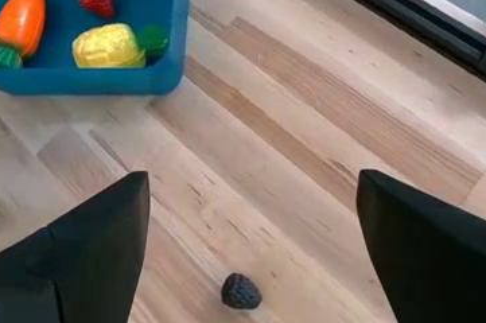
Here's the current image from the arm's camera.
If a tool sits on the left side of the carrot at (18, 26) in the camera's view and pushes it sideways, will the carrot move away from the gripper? no
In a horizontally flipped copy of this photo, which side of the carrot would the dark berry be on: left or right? left
